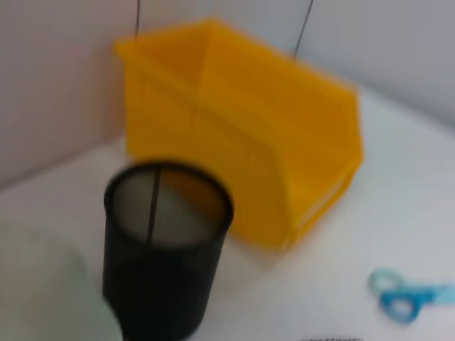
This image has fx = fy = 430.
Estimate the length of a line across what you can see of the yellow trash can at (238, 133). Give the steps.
Actual span ~ 24.1 cm
Opposite edges: (126, 73), (344, 190)
Apparent span = sqrt((344 - 126)**2 + (190 - 73)**2) = 247 px
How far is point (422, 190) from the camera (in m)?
0.540
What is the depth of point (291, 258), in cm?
40.9
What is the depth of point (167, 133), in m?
0.402
